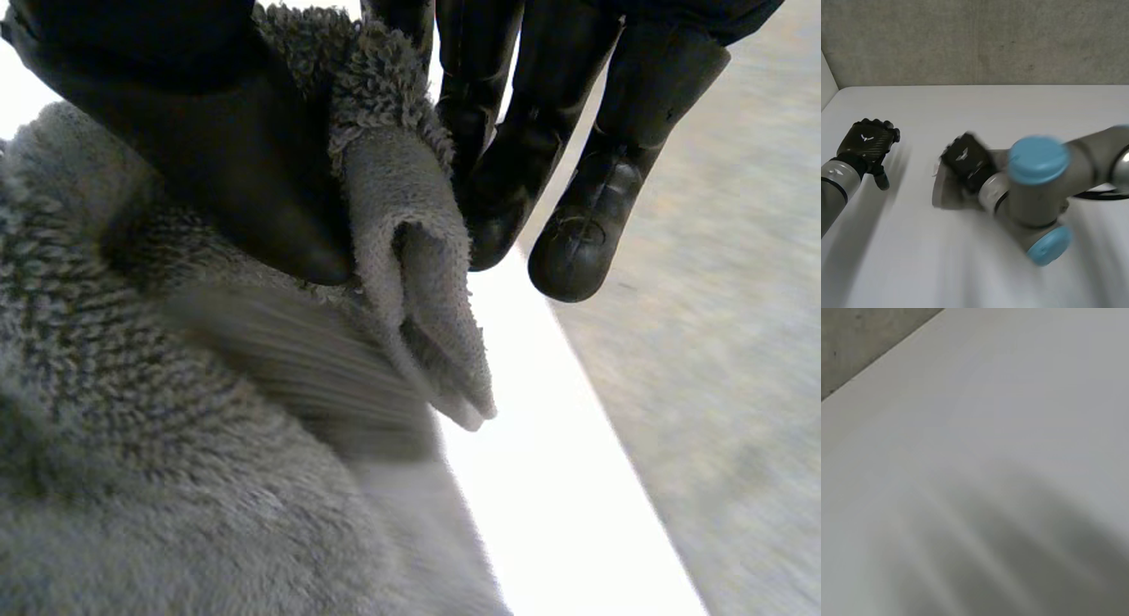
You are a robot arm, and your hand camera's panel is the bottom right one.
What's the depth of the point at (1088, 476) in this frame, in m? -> I'd estimate 0.318 m.
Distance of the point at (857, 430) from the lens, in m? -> 0.527 m.
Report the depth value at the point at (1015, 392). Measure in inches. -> Looks like 16.9 in.
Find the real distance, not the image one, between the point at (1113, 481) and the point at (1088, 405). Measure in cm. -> They're about 7.6 cm apart.
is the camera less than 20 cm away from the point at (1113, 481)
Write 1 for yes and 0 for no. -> 0
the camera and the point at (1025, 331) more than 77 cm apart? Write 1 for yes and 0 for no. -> 0
